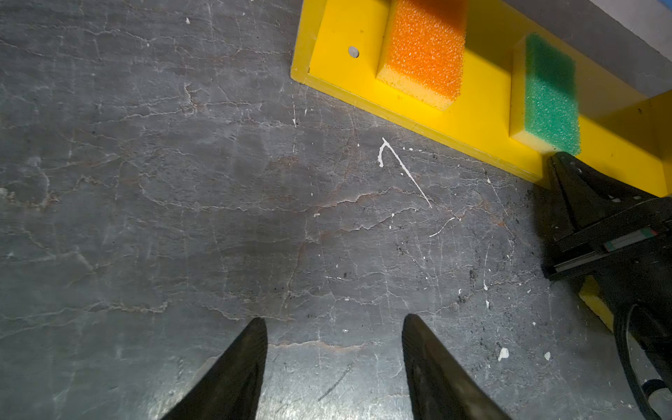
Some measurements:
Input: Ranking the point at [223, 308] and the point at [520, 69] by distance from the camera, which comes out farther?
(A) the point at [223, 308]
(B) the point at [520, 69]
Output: (B)
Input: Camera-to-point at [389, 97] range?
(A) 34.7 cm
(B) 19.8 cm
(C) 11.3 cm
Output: (B)
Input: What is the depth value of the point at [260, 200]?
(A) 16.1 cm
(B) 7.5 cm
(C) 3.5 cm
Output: (A)
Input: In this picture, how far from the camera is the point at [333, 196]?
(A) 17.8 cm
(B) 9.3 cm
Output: (A)
